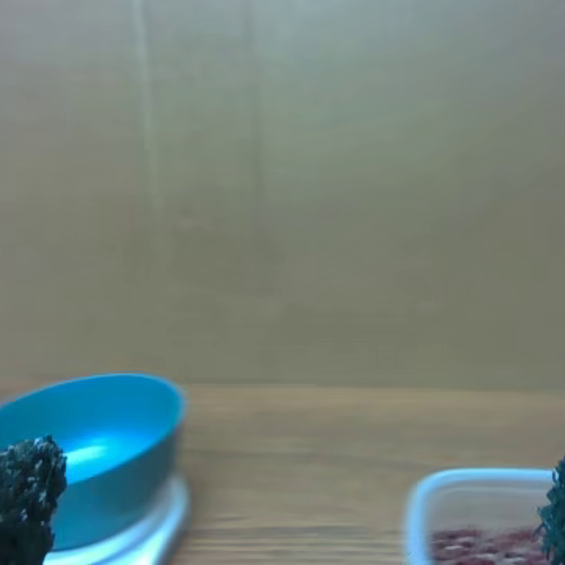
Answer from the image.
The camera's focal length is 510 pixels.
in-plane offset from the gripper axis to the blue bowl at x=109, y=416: 7.4 inches to the left; 9.2 inches down
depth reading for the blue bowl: 18.2 inches
